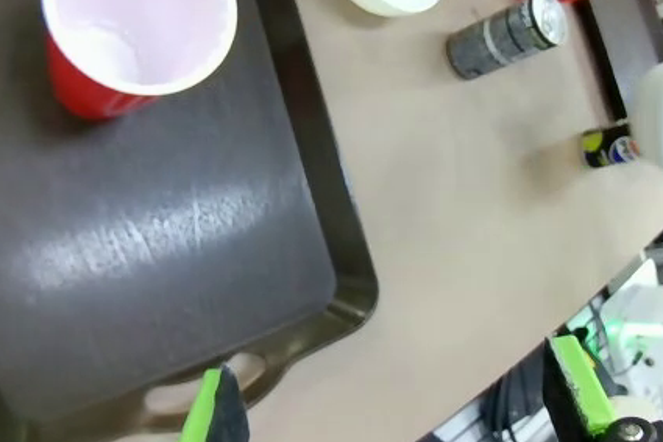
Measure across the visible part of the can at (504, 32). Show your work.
Real span ≈ 4.8 cm
Edges: (496, 15), (519, 59)
Apparent span = √((519 - 496)² + (59 - 15)²) = 50 px
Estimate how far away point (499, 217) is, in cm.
57.8
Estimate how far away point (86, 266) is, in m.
0.320
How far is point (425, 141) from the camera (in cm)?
53.4
